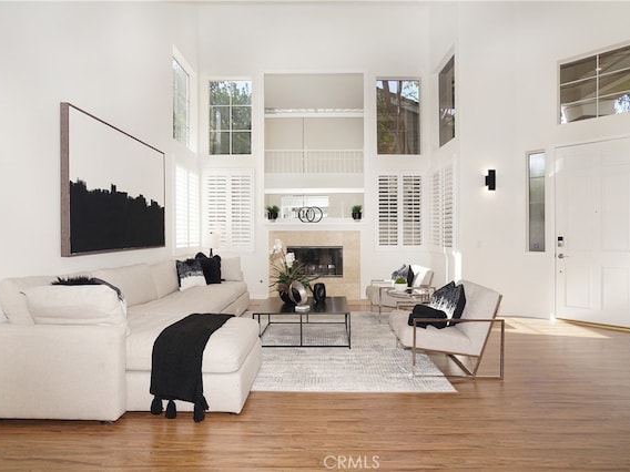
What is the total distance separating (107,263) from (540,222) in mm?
6293

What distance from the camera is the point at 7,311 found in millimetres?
3120

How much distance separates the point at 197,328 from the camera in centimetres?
342

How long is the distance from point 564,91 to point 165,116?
244 inches

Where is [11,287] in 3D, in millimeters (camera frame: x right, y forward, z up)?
(-2193, 3142, -373)

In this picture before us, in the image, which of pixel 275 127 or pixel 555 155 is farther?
pixel 275 127

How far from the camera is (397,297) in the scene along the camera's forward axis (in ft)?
22.1

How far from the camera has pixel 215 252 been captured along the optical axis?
9.09m

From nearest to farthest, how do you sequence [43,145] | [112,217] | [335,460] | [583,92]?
1. [335,460]
2. [43,145]
3. [112,217]
4. [583,92]

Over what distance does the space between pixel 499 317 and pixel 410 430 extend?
457 centimetres

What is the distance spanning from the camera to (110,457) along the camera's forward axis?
8.45 ft

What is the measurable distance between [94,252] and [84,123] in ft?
4.36

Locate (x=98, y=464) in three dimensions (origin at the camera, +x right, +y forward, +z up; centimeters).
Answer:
(-124, 249, -131)

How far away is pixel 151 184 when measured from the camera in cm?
626

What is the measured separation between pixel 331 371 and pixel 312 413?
97cm

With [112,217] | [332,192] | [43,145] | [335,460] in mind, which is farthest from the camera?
[332,192]

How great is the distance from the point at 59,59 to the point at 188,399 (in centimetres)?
336

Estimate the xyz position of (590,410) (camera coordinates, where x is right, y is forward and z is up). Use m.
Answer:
(2.06, 3.30, -1.30)

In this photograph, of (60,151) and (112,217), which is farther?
(112,217)

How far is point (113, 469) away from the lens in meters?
2.45

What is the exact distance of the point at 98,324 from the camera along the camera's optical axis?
3069 mm

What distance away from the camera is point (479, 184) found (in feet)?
23.3

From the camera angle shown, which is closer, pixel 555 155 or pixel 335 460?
pixel 335 460
